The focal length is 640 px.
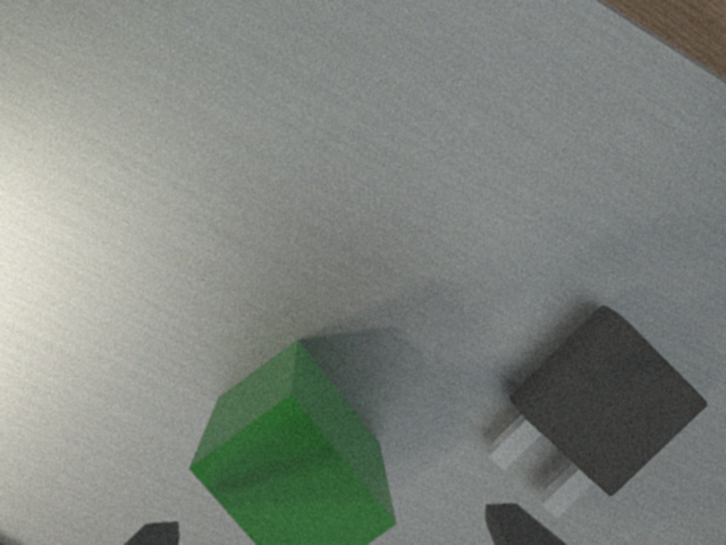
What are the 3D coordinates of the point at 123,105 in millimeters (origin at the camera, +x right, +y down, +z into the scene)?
(-61, -43, 162)

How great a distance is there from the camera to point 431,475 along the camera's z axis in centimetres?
18.7

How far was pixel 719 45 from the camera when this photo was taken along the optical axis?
0.981 m

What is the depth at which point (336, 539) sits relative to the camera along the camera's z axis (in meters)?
0.143

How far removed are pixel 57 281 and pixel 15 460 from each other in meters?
0.053

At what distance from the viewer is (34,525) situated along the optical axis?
18.1 centimetres

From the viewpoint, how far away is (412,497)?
188 mm

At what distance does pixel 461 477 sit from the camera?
18.8 cm

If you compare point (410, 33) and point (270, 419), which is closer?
point (270, 419)

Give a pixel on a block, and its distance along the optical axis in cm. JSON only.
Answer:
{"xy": [294, 459], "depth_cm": 13.9}

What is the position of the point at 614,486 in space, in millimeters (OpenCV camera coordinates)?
(69, 59, 176)

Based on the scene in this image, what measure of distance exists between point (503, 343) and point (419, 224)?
0.042 meters

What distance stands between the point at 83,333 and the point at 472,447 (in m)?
0.114

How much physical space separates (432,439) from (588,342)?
0.052 m

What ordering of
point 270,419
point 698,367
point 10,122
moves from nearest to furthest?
point 270,419 < point 10,122 < point 698,367

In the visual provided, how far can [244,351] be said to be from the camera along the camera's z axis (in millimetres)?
176

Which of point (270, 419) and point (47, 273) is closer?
point (270, 419)

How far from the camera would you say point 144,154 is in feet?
0.541

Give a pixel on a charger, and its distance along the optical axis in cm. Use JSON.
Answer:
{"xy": [599, 409], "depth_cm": 17.1}
